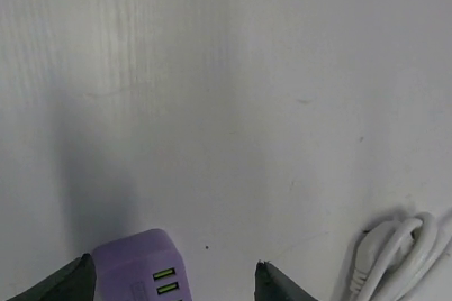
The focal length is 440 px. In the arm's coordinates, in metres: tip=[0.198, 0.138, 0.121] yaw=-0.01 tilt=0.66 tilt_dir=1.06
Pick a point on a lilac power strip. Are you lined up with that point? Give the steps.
Lilac power strip: pixel (142, 286)
Spot straight below the gripper: (113, 188)
Gap right in the image ≈ 0.007 m
Gap up in the image ≈ -0.050 m
Image right, in the arm's axes = (cos(yaw), sin(yaw)) = (cos(-0.01), sin(-0.01)) = (1.000, -0.010)
Image up, in the arm's axes = (-sin(yaw), cos(yaw)) = (0.010, 1.000)
Move = gap right × image right + gap up × image up = 0.007 × (1.000, -0.010) + (-0.050) × (0.010, 1.000) = (0.007, -0.050) m
New position = tip + move = (0.198, 0.138) + (0.007, -0.050) = (0.205, 0.088) m
Distance to move = √(0.007² + (-0.050)²) = 0.050 m
Lined up (within 0.02 m)? 0.050 ≥ 0.02, so no
